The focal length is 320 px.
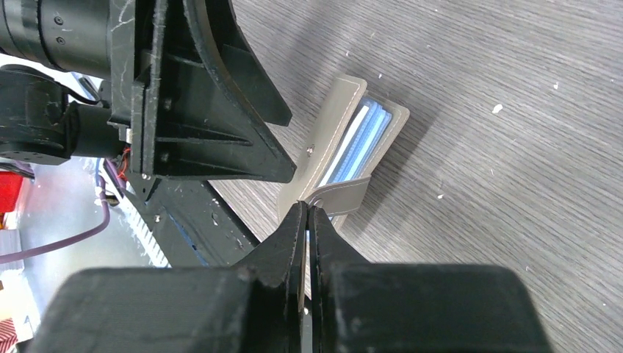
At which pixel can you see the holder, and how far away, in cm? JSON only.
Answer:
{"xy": [339, 103], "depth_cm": 18.2}

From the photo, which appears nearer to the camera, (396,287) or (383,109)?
(396,287)

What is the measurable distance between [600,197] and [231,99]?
0.631 ft

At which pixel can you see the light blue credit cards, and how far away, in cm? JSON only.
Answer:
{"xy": [361, 136], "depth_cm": 17.7}

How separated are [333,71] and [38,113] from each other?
290mm

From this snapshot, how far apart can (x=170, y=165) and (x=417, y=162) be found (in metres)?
0.152

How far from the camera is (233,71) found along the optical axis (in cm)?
22.6

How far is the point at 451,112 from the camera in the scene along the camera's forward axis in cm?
20.1

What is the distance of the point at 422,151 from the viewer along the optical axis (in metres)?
0.211

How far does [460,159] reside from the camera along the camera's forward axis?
0.198 m

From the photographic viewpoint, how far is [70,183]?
51.3 cm

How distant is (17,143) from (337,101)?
31.2cm

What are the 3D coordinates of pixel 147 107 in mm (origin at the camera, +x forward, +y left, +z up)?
(140, 73, 31)

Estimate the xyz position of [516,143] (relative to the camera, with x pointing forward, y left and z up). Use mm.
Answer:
(181, -117, 20)

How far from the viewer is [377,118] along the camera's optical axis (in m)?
0.174

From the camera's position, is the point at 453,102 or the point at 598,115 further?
the point at 453,102

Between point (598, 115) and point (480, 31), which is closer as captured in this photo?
point (598, 115)

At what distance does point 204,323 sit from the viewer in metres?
0.030

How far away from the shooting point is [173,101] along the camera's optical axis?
149 millimetres
